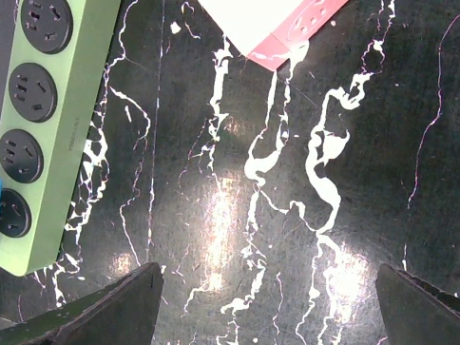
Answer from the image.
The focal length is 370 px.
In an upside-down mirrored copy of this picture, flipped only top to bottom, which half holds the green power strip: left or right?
left
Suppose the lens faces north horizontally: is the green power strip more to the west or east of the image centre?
west
